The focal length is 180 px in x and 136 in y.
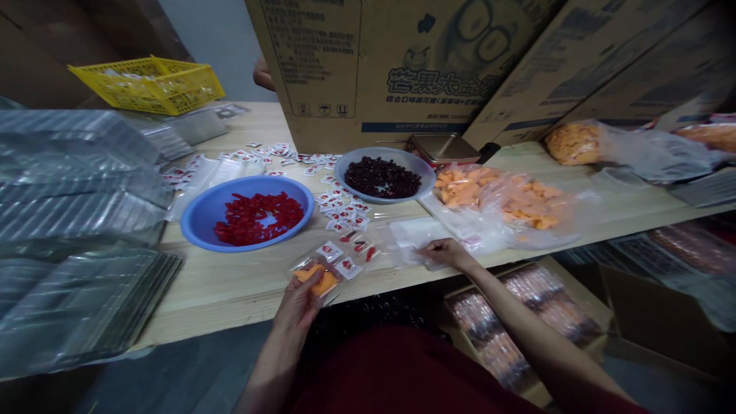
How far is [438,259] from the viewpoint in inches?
16.64

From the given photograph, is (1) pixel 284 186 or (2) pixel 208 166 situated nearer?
(1) pixel 284 186

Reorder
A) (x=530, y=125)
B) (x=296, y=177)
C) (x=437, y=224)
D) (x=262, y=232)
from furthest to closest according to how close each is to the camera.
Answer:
(x=530, y=125), (x=296, y=177), (x=437, y=224), (x=262, y=232)

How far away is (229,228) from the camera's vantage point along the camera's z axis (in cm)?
43.7

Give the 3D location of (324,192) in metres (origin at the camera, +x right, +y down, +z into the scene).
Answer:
(-0.151, -0.057, 0.575)

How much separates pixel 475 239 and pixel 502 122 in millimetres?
618

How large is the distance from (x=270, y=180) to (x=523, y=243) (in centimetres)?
68.6

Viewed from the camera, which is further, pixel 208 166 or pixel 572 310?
pixel 572 310

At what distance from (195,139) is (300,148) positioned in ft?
1.224

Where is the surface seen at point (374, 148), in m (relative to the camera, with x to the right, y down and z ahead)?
(0.008, -0.269, 0.645)

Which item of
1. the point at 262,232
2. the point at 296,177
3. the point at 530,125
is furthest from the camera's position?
the point at 530,125

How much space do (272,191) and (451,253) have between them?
1.655ft

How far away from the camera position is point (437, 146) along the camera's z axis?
76.0 cm

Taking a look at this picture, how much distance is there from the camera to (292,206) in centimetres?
51.2

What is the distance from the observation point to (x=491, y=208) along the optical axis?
0.489m

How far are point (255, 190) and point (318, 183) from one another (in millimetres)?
181

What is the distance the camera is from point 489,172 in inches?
25.88

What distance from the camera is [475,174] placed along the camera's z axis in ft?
2.090

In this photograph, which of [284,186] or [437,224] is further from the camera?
[437,224]

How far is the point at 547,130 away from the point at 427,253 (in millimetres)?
1102

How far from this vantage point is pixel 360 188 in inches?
22.26

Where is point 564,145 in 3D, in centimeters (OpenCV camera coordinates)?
(90.0, -37.4, 84.3)

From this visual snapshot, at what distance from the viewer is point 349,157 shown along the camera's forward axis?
0.608 meters
